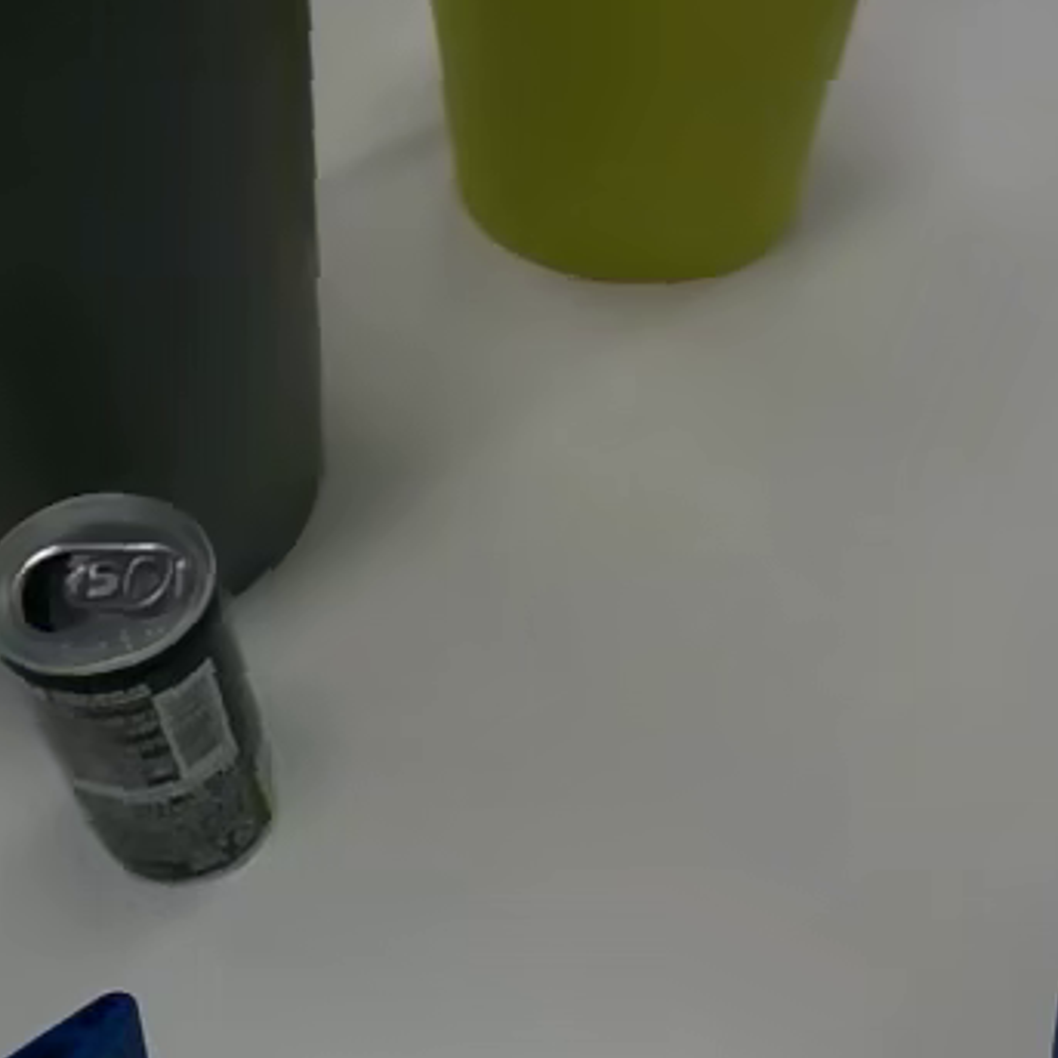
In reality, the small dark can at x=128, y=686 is 4.9 cm wide.
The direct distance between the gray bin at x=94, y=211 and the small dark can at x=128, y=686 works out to 10.7 cm.
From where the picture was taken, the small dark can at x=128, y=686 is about 27.0 cm away.
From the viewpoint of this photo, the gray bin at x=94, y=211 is 27.0 cm away.
